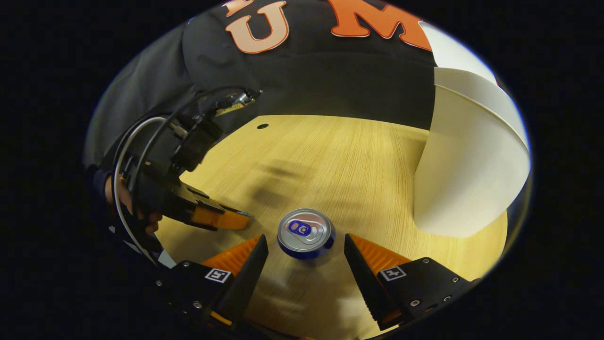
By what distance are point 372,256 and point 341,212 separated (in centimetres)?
16.8

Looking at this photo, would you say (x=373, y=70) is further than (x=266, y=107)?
No

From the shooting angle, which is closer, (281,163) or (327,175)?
(327,175)

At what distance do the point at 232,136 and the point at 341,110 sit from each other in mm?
488

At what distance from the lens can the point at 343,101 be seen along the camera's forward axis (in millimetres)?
489

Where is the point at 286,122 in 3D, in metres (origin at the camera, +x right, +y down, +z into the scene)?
(-0.069, -0.247, 0.601)

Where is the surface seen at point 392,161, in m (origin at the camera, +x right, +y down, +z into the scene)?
(0.227, -0.036, 0.333)

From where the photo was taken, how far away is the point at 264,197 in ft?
1.068

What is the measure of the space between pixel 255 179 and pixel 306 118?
385 mm

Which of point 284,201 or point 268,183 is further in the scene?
point 268,183

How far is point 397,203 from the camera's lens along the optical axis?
0.249 meters

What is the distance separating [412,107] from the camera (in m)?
0.369

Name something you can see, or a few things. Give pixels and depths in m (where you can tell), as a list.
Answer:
- upright pop can [306,232]
- white bin [467,160]
- black cloth wall [330,80]: 0.427 m

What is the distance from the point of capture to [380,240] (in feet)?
0.670

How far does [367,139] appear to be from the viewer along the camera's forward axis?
425mm

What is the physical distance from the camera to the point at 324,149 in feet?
1.397

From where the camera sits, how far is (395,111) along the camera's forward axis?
1.384 ft

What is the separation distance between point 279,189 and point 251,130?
41.1 cm
